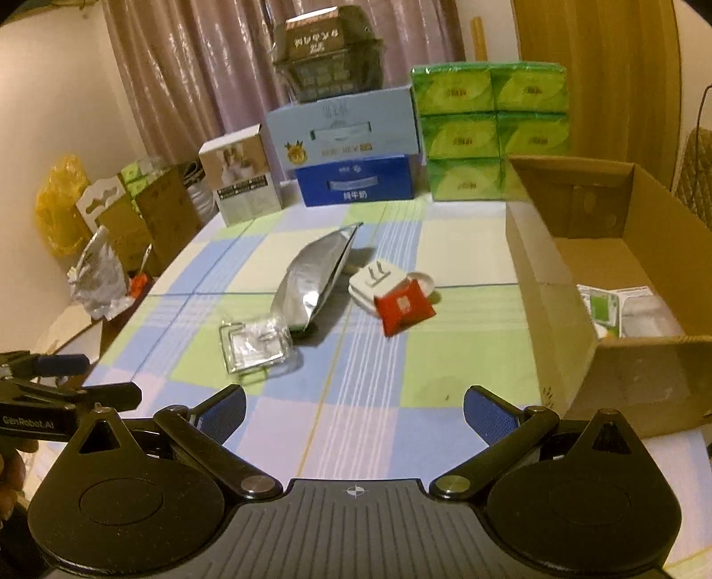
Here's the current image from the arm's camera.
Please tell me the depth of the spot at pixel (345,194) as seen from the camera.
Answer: I'd estimate 62.1 cm.
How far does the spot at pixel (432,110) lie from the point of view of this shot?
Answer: Maybe 46.3 cm.
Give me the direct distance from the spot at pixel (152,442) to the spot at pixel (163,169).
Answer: They're about 162.8 cm apart.
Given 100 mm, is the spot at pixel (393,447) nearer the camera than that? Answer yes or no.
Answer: no
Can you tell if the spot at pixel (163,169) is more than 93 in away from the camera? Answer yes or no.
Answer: no
